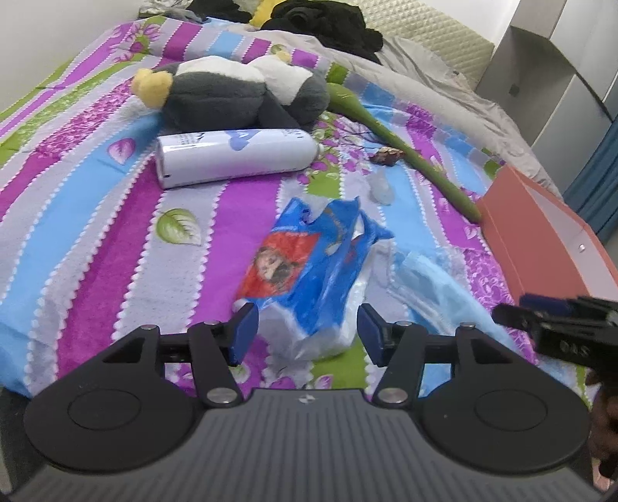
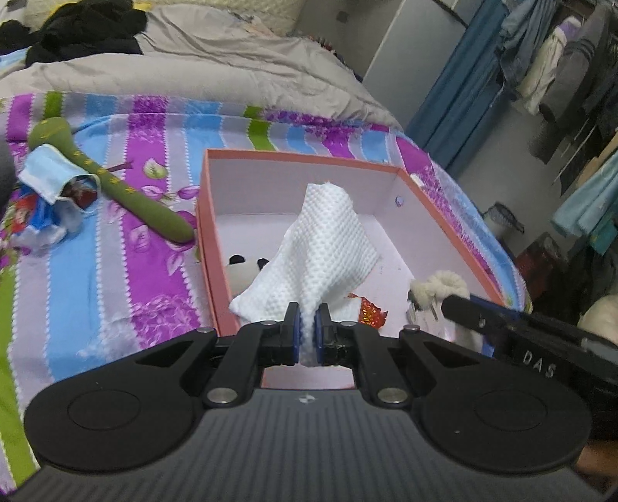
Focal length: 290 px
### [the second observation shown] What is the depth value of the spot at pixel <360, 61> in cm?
168.4

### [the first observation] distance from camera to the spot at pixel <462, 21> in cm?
135.8

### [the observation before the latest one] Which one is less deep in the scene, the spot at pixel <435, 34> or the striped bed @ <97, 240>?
striped bed @ <97, 240>

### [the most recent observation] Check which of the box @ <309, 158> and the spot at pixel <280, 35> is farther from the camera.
spot at pixel <280, 35>

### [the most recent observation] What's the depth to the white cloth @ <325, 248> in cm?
16.4

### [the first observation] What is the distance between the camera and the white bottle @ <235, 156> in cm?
30.7

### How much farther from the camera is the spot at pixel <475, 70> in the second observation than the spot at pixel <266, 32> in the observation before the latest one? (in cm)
105.2

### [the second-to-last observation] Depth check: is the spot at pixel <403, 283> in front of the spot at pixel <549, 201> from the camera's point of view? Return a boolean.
True

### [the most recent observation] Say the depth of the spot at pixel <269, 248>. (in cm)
41.6

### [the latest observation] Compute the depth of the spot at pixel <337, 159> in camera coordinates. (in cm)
42.6

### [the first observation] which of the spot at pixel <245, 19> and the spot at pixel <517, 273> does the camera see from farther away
spot at pixel <245, 19>

